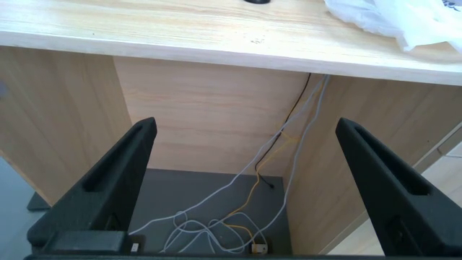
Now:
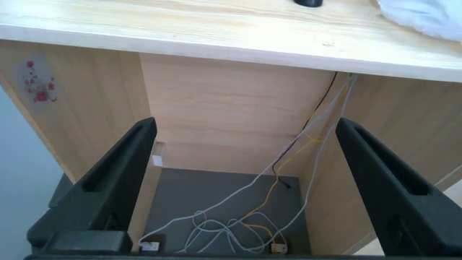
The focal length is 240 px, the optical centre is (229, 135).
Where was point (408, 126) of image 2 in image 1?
[373, 124]
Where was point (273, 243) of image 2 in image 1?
[253, 243]
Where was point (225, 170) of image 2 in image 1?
[208, 170]
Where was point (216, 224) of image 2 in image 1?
[197, 225]
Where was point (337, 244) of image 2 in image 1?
[313, 244]
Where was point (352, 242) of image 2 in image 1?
[327, 241]
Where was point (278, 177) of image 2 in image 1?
[259, 177]
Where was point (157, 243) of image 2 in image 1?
[137, 244]
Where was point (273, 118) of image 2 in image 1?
[251, 118]
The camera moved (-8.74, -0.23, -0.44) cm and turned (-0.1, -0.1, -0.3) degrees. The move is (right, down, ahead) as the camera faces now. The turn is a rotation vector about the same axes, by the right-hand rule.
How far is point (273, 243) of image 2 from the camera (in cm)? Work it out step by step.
In image 1: (253, 243)
Lens distortion: small
With the camera's turn undone = (253, 243) rotated by (0.1, 0.1, 0.3) degrees = (253, 243)
Parallax in x = 253 - 273 = -20 px
Pixels from centre = 253 - 229 = 24 px
Depth = (focal length * move right - pixels from centre * move ahead) / parallax = (240 * (-8.74) - 24 * (-0.44)) / (-20) = (-2097.6 - (-10.56)) / (-20) = -2087.04 / (-20) = 104.4 cm
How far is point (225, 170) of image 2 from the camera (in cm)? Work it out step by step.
In image 1: (208, 170)
Lens distortion: small
With the camera's turn undone = (208, 170) rotated by (0.1, 0.1, 0.3) degrees = (208, 169)
Parallax in x = 208 - 225 = -17 px
Pixels from centre = 208 - 229 = -21 px
Depth = (focal length * move right - pixels from centre * move ahead) / parallax = (240 * (-8.74) - (-21) * (-0.44)) / (-17) = (-2097.6 - 9.24) / (-17) = -2106.84 / (-17) = 123.9 cm
